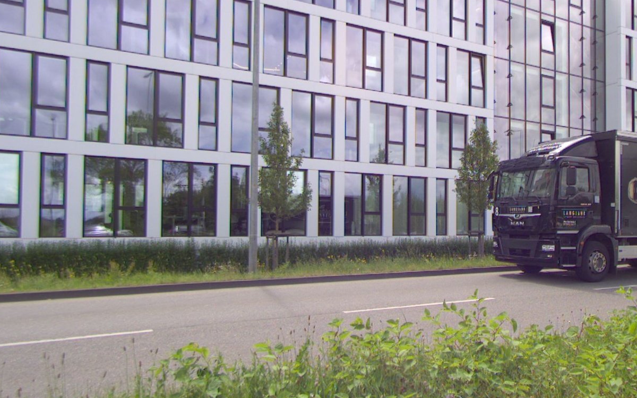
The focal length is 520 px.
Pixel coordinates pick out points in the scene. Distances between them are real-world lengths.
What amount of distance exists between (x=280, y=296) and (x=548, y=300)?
182 inches

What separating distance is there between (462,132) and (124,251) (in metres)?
18.0

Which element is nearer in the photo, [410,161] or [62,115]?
[62,115]

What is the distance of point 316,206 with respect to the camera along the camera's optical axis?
24815 millimetres

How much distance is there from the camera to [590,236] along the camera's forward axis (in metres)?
11.3

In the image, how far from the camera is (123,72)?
72.6 feet

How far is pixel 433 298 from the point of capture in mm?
8804

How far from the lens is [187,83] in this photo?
2278 cm

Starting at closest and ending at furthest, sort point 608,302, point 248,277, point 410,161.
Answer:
1. point 608,302
2. point 248,277
3. point 410,161

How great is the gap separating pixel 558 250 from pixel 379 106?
18182mm

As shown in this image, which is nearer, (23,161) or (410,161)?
(23,161)

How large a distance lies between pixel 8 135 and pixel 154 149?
472 cm

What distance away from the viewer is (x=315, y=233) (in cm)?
2473

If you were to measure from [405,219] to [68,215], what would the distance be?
1491 cm

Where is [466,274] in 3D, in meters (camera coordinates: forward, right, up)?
(11.96, 3.50, -1.72)

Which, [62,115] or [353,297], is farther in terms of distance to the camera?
[62,115]

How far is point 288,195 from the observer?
19.6 metres

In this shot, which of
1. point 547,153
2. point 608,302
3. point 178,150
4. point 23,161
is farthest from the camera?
point 178,150

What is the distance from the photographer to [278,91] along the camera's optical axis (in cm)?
2432

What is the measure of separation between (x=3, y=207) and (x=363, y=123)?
15.8m

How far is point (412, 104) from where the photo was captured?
2703cm

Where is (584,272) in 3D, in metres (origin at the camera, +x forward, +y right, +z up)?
(12.29, 6.66, -1.78)

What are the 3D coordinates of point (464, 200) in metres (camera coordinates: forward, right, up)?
(23.00, 6.62, -0.04)
